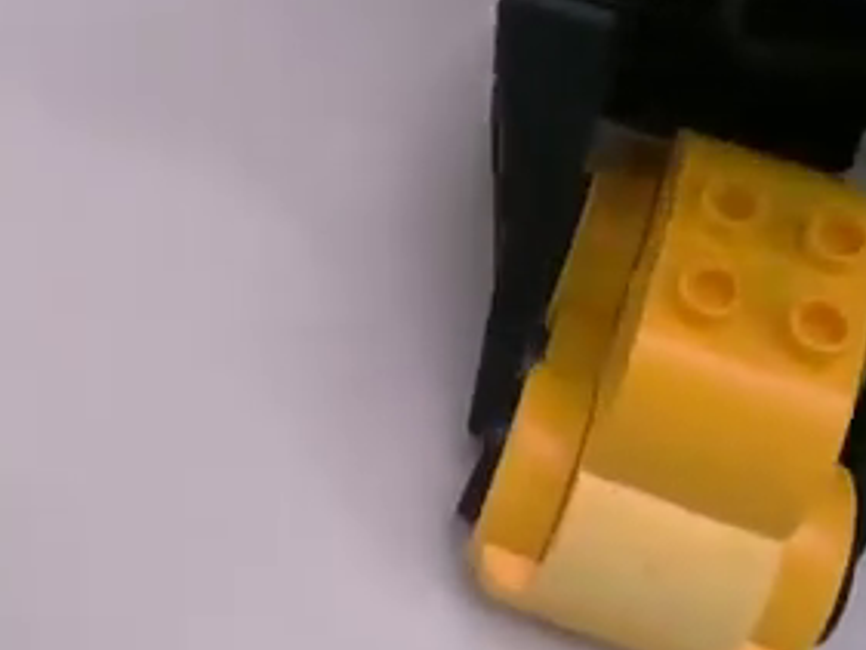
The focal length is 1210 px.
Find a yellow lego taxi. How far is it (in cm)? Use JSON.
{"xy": [722, 343], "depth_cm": 17.9}
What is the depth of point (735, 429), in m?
0.178
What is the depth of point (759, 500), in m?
0.180
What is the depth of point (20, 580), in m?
0.218
